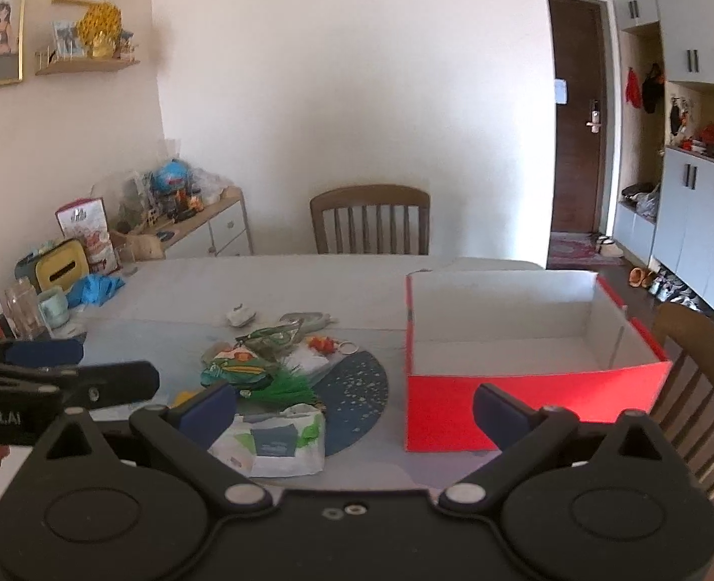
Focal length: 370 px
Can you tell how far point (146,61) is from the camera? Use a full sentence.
Point (146,61) lies at roughly 45.7 inches from the camera.

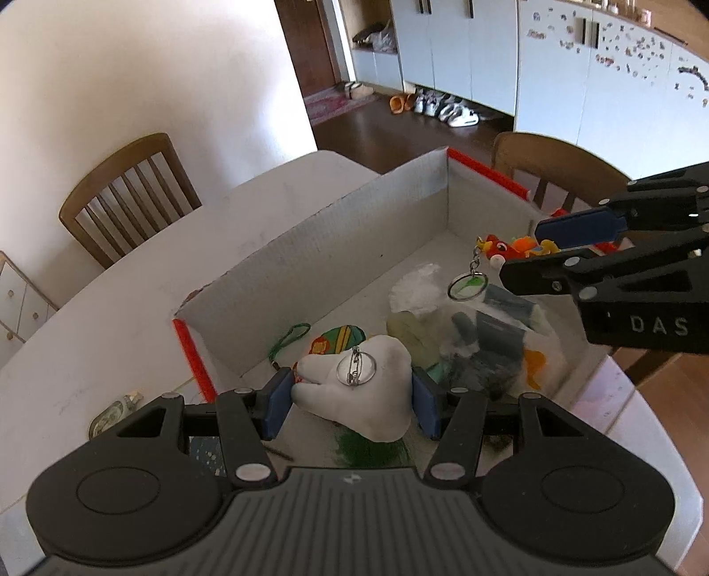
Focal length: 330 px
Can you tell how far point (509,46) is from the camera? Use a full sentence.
Point (509,46) lies at roughly 48.7 inches from the camera.

